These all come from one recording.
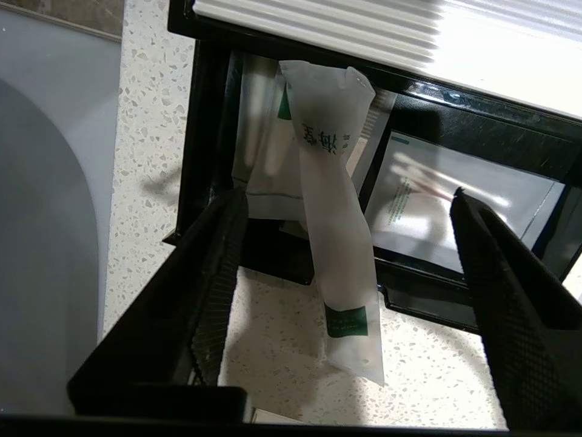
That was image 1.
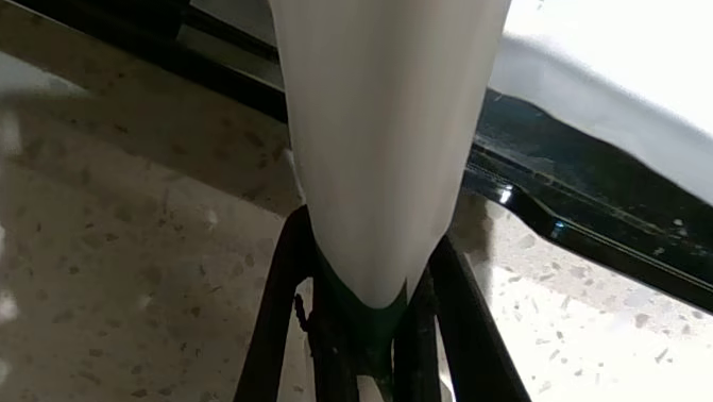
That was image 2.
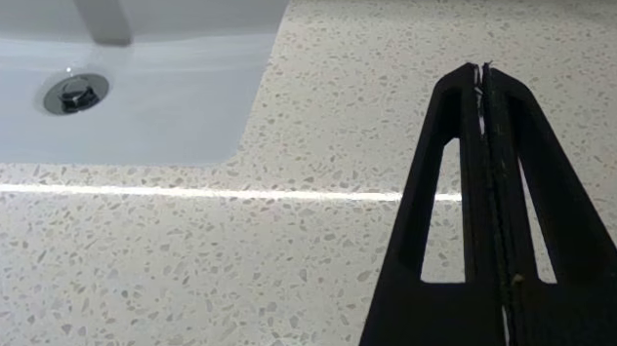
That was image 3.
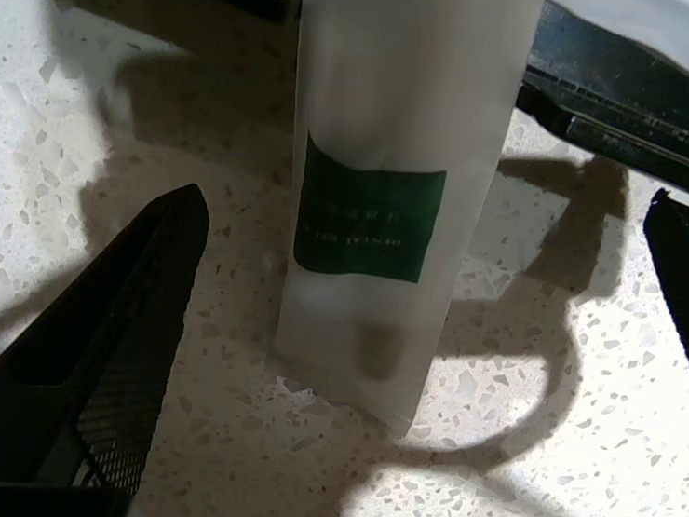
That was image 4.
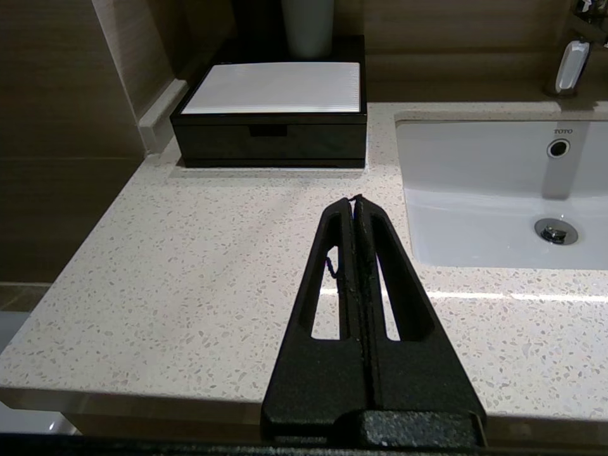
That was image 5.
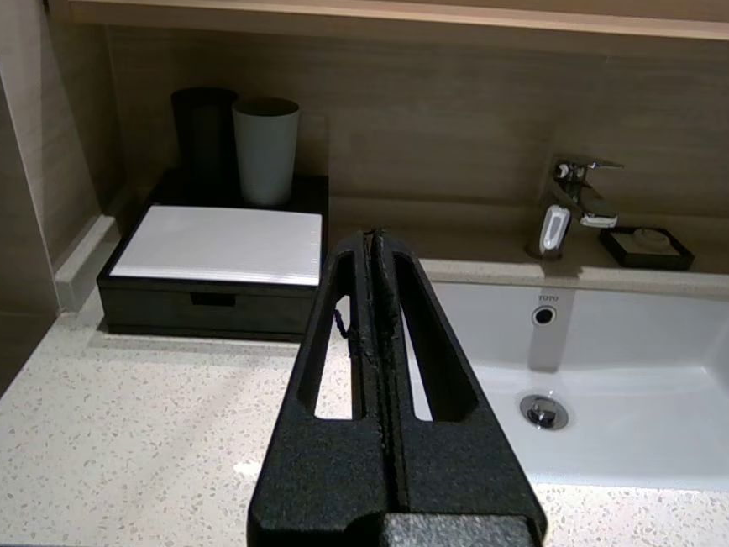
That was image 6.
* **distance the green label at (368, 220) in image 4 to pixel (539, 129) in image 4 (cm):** 5.9
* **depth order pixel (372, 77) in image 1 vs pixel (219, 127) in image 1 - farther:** pixel (219, 127) in image 1
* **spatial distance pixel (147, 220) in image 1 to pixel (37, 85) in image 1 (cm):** 34.9
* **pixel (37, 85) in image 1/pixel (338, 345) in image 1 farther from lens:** pixel (37, 85) in image 1
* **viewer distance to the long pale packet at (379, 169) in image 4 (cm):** 9.9
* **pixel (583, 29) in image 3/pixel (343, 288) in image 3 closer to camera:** pixel (343, 288) in image 3
